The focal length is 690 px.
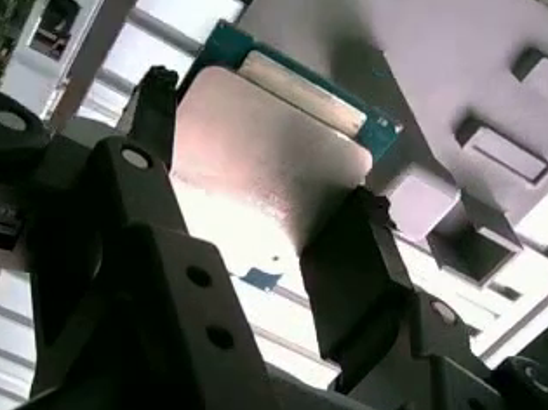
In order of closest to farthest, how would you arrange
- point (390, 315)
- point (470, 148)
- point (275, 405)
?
point (275, 405) → point (390, 315) → point (470, 148)

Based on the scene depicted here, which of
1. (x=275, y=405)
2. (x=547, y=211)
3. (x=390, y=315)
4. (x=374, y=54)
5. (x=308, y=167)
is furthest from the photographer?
(x=547, y=211)

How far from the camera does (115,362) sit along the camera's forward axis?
0.264 ft

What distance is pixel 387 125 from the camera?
0.146 m

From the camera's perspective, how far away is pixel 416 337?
0.111 metres

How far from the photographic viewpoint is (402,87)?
0.396m

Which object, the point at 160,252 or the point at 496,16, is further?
the point at 496,16

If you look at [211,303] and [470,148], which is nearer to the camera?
[211,303]

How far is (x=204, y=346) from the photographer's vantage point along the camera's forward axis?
0.074 m

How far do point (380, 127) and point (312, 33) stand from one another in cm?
24.2

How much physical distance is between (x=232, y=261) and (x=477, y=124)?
28.2 cm

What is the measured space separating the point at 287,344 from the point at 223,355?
44.2 cm

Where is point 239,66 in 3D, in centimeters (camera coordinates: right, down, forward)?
(-0.7, -2.7, 13.6)

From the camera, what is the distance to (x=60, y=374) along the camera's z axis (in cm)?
9.3

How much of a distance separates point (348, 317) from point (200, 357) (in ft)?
0.217

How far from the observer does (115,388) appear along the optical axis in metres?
0.075

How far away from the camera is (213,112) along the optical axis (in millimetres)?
138

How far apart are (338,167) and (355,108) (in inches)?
0.50

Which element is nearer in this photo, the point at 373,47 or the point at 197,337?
the point at 197,337

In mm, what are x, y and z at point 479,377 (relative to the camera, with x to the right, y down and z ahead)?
(32, 27, 110)

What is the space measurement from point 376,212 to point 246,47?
4.4 cm

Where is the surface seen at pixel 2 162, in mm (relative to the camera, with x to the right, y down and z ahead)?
(-39, -6, 96)

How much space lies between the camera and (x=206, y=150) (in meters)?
0.142
